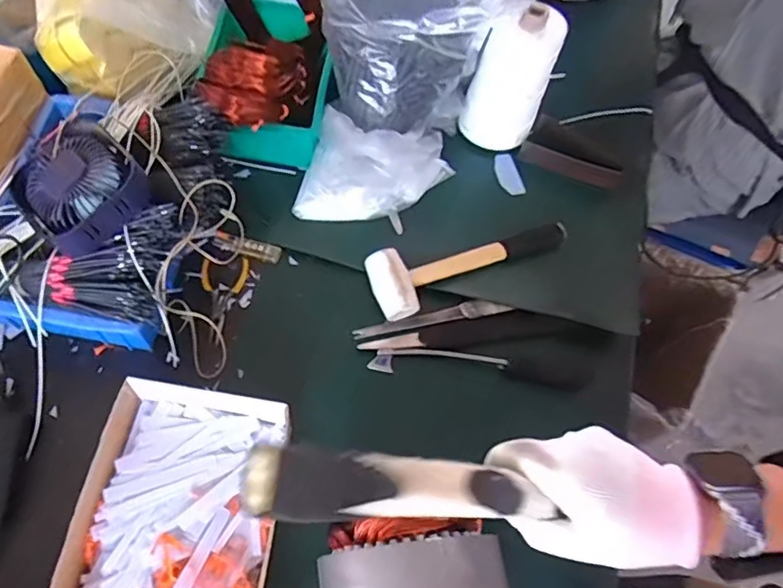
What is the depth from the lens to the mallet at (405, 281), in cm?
69.0
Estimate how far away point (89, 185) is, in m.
0.548
